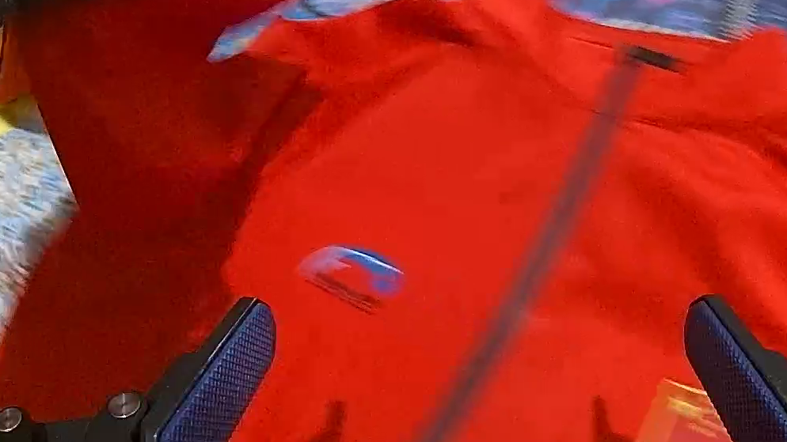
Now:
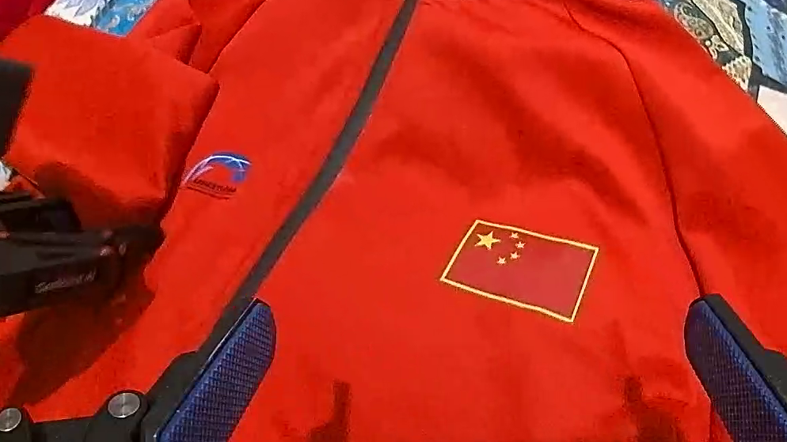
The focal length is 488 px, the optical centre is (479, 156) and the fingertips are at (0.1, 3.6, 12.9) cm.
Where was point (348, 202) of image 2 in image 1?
[543, 348]
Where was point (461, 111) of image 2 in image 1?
[661, 260]
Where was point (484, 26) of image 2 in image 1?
[686, 166]
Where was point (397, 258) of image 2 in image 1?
[588, 413]
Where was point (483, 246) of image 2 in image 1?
[672, 408]
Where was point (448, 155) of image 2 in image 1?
[644, 307]
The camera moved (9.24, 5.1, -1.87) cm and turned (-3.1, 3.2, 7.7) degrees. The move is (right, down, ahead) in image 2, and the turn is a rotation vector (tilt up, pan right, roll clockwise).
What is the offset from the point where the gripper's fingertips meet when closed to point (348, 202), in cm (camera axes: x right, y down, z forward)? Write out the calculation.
In image 1: (543, 348)
Lens distortion: small
Without the rotation = (543, 348) rotated by (3.1, -3.2, -7.7) degrees = (537, 309)
Disparity in x = 537 - 348 = 189 px
Pixels from centre = 537 - 479 = 58 px
Depth = (focal length * move right - pixels from centre * move ahead) / disparity = (488 * 9.24 - 58 * (-1.87)) / 189 = (4509.12 - (-108.46)) / 189 = 4617.58 / 189 = 24.4 cm
Right of the camera ~ -6.7 cm
Down from the camera ~ 2.4 cm
Offset = (right, down, depth) - fingertips = (-6.7, 2.4, 24.4) - (0.1, 3.6, 12.9) = (-6.8, -1.2, 11.5) cm
Between the fingers? no
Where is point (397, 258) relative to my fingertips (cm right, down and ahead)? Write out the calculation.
In image 1: (588, 413)
Lens distortion: too large to triangulate
Estimated depth ~ 21.1 cm
Right of the camera = (x - centre x) * depth / focal length = (397 - 479) * 21.1 / 488 = -3.5 cm
Down from the camera = (y - centre y) * depth / focal length = (258 - 156) * 21.1 / 488 = 4.4 cm
Offset = (right, down, depth) - fingertips = (-3.5, 4.4, 21.1) - (0.1, 3.6, 12.9) = (-3.6, 0.8, 8.2) cm
Between the fingers? no
